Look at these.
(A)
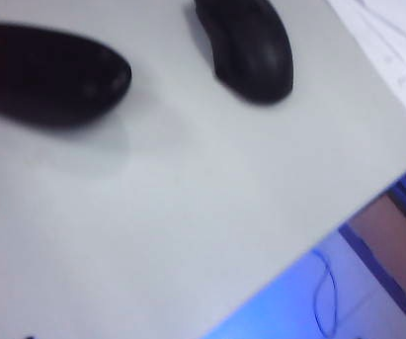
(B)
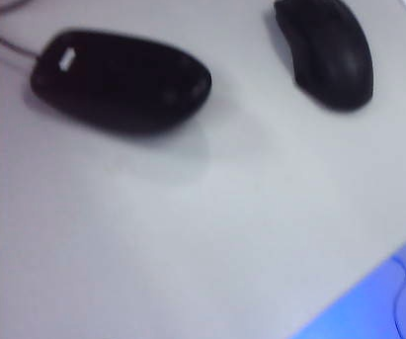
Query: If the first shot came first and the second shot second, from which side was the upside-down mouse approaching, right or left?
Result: Left
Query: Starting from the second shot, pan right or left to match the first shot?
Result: Right
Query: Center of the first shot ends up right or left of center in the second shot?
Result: Right
